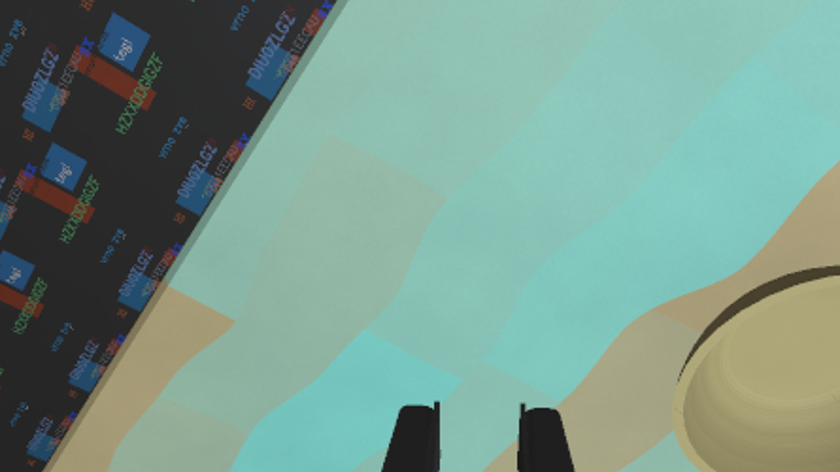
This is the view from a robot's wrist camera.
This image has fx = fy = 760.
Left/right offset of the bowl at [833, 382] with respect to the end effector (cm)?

That's 10.2 cm right.

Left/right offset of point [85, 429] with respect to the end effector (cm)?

That's 12.8 cm left.

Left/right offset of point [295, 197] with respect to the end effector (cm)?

That's 4.9 cm left.

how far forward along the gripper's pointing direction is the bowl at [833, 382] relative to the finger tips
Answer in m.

Still 0.091 m.

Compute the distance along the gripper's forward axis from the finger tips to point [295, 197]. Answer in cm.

9.2 cm in the pointing direction.

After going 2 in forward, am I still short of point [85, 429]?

Yes

